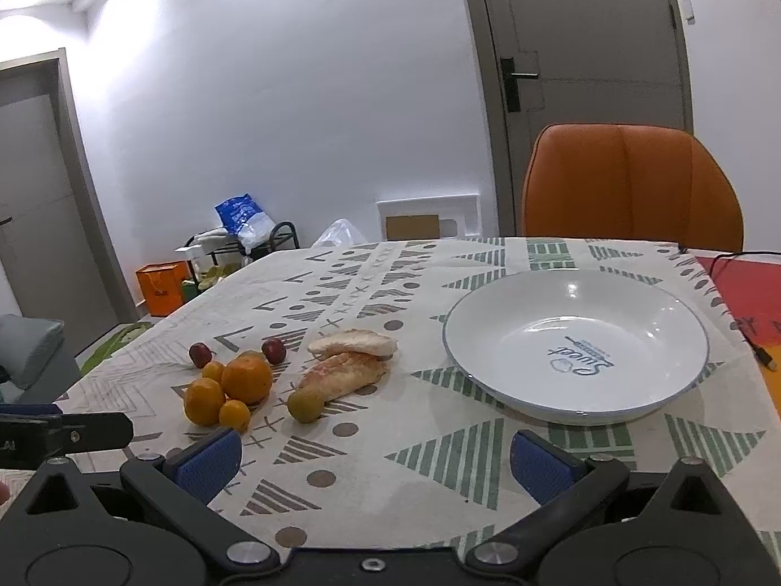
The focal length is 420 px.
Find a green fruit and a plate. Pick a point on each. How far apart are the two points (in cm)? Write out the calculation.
Green fruit: pixel (306, 404), depth ≈ 30.4 cm
Plate: pixel (566, 346), depth ≈ 32.3 cm
Gap across the image ≈ 21.3 cm
Depth gap = 32.3 − 30.4 = 1.9 cm
Total distance = √(gap across the image² + depth gap²) = √(21.3² + 1.9²) = 21.4 cm
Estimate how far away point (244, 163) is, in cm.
200.7
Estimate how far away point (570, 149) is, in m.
0.70
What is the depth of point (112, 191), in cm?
236.0
